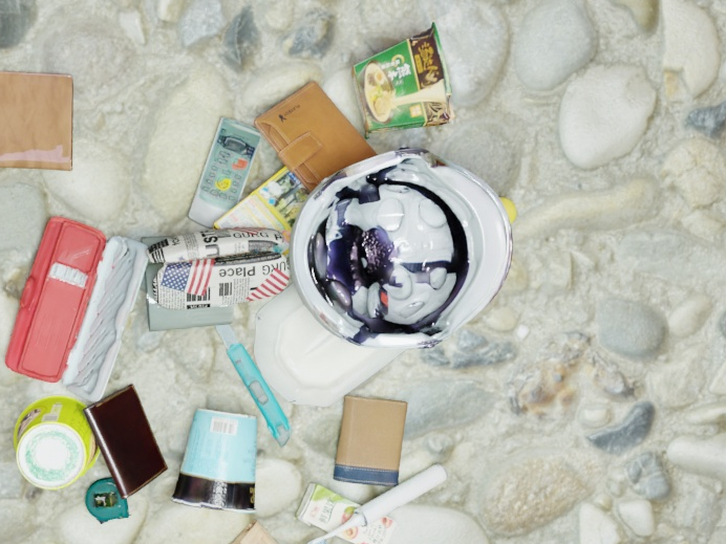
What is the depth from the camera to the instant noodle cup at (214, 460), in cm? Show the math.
Edge pixels: (216, 410), (216, 509)
Actual span across the view ~ 12.4 cm
Apparent span = 509 - 410 = 99 px
Focal length ~ 960 px
Depth = focal length * actual span / apparent span = 960 * 12.4 / 99 = 120.2 cm
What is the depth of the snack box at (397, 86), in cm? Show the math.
Edge pixels: (412, 36), (432, 126)
Actual span across the view ~ 11.3 cm
Apparent span = sqrt((432 - 412)**2 + (126 - 36)**2) = 92 px
Depth = focal length * actual span / apparent span = 960 * 11.3 / 92 = 117.9 cm
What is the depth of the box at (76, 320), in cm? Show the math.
Edge pixels: (97, 229), (47, 382)
Actual span across the view ~ 19.7 cm
Apparent span = sqrt((97 - 47)**2 + (382 - 229)**2) = 161 px
Depth = focal length * actual span / apparent span = 960 * 19.7 / 161 = 117.5 cm
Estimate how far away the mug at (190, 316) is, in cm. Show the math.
Edge pixels: (164, 237), (164, 331)
Actual span across the view ~ 11.6 cm
Apparent span = 331 - 237 = 94 px
Depth = focal length * actual span / apparent span = 960 * 11.6 / 94 = 118.5 cm
